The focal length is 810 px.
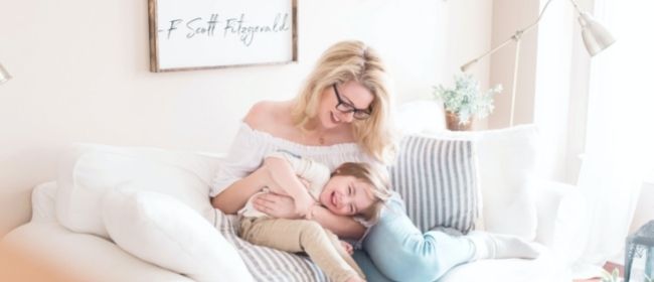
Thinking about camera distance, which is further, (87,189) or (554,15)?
(554,15)

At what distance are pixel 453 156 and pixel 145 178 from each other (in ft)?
3.30

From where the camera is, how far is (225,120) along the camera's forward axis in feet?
9.16

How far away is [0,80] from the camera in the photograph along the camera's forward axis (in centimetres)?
174

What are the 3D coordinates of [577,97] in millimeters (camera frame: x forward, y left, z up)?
(3838, -1180, 207)

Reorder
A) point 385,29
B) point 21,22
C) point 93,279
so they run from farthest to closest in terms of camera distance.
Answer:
1. point 385,29
2. point 21,22
3. point 93,279

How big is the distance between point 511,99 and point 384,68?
1446 mm

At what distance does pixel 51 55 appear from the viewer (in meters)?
2.30

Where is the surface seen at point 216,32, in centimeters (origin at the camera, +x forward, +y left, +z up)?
(269, 36, 36)

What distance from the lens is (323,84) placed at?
244 centimetres

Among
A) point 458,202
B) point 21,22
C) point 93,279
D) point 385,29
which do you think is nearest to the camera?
point 93,279

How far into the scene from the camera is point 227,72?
276 cm

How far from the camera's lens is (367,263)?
236cm

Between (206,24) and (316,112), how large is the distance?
49 centimetres

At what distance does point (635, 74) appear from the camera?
3.52 m

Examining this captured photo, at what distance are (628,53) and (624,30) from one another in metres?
0.10

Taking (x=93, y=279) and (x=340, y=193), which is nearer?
(x=93, y=279)

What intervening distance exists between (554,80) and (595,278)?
0.91m

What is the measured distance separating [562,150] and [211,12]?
202 centimetres

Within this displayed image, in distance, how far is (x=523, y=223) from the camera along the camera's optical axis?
268 centimetres

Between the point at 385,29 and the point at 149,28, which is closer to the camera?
the point at 149,28

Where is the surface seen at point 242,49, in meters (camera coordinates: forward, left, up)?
(2.78, 0.29, 0.31)

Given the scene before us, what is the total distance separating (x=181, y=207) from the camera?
1938 mm
